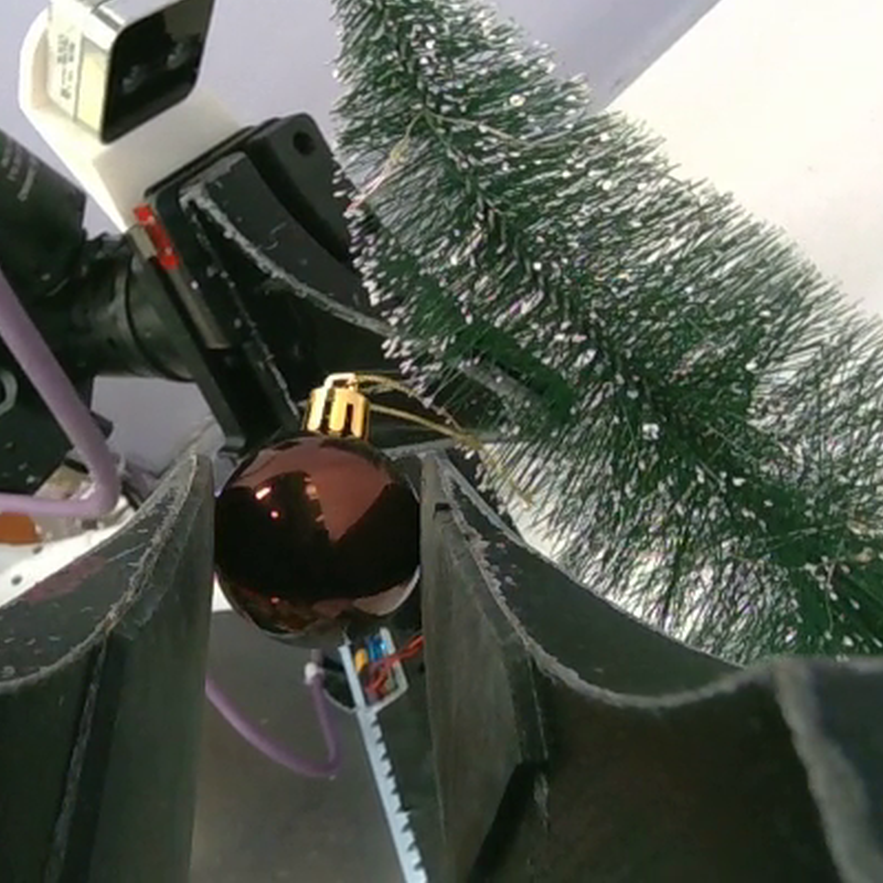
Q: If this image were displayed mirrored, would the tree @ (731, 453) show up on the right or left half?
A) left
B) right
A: A
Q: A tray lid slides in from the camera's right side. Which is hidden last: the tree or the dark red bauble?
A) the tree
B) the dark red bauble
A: B
